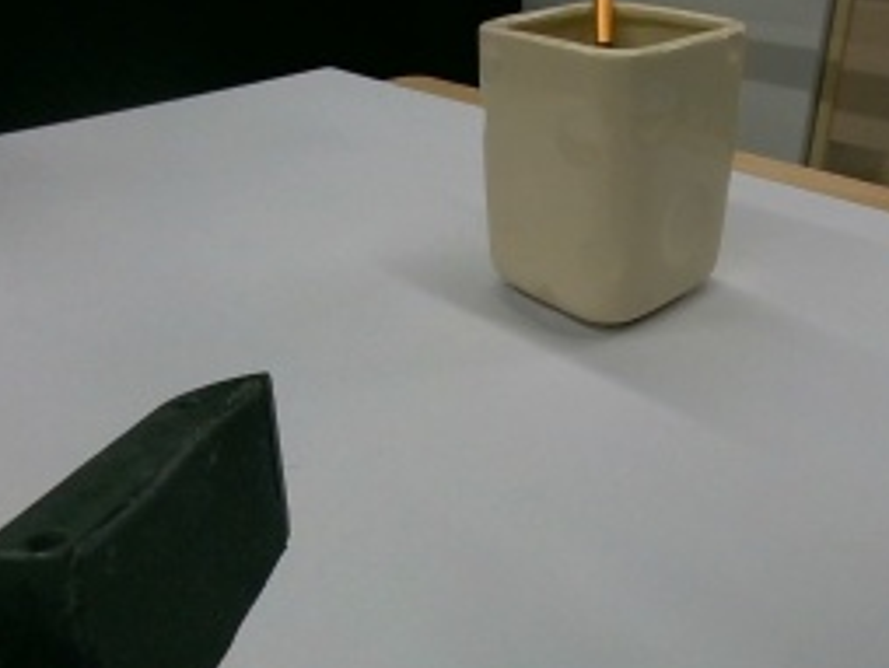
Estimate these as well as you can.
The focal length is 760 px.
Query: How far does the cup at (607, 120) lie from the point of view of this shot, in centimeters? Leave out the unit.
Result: 25.0
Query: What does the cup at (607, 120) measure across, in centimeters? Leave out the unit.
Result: 9.5
